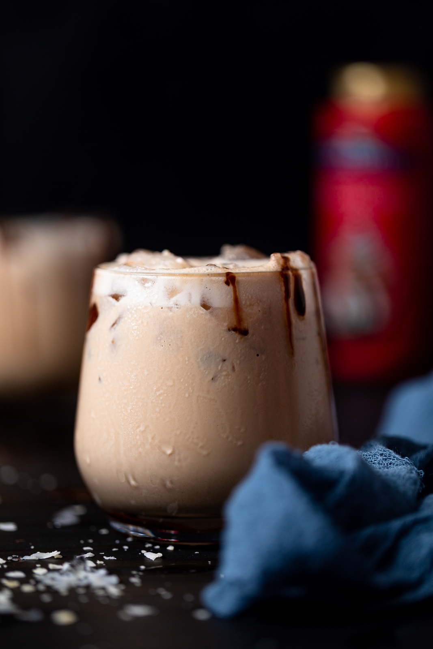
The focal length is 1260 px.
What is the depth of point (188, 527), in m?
0.407
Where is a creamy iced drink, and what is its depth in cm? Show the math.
Pixel: (197, 381)
Edge pixels: (114, 524), (275, 254)
Size in the image = sqrt((275 - 114)^2 + (524 - 254)^2) = 314 px
Physical size ≈ 10.0 cm
Distance from the camera = focal length * physical size / size in the image = 1260 * 10.0 / 314 = 40.1 cm
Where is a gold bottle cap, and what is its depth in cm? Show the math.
Pixel: (376, 83)
Edge pixels: (332, 82), (422, 84)
Size in the image = sqrt((422 - 332)^2 + (84 - 82)^2) = 90 px
Physical size ≈ 5.0 cm
Distance from the camera = focal length * physical size / size in the image = 1260 * 5.0 / 90 = 70.0 cm
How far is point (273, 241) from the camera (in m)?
0.879
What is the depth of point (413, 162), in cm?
72.8
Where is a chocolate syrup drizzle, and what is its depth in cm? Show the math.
Pixel: (296, 296)
Edge pixels: (287, 257), (293, 353)
Size in the image = sqrt((293 - 287)^2 + (353 - 257)^2) = 96 px
Physical size ≈ 3.1 cm
Distance from the camera = focal length * physical size / size in the image = 1260 * 3.1 / 96 = 40.7 cm
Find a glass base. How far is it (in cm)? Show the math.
Pixel: (169, 529)
Edge pixels: (110, 524), (219, 533)
Size in the image = sqrt((219 - 110)^2 + (533 - 524)^2) = 109 px
Physical size ≈ 3.6 cm
Distance from the camera = focal length * physical size / size in the image = 1260 * 3.6 / 109 = 41.6 cm
